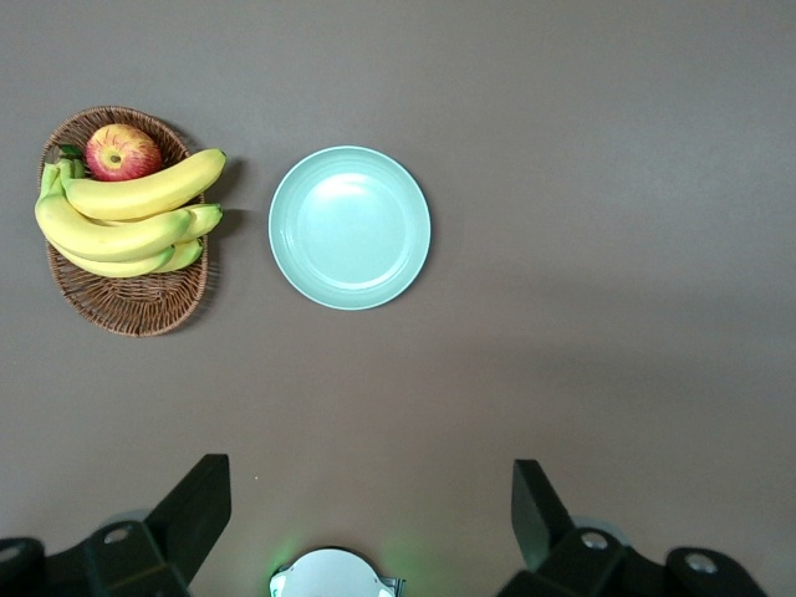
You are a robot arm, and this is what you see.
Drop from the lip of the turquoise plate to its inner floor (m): 0.020 m
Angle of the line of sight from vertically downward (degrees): 12 degrees
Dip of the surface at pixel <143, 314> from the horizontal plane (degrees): 33 degrees
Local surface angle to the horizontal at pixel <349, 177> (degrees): 6 degrees
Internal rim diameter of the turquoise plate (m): 0.186 m
